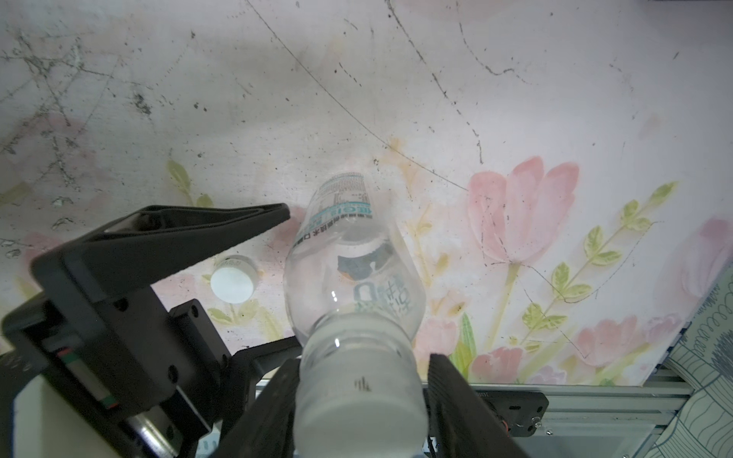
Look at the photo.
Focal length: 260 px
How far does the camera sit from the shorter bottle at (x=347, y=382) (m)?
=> 0.073 m
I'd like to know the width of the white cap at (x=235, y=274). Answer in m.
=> 0.038 m
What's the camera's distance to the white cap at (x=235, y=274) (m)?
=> 0.236 m
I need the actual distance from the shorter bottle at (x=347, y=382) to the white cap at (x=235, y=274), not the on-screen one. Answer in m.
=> 0.198 m
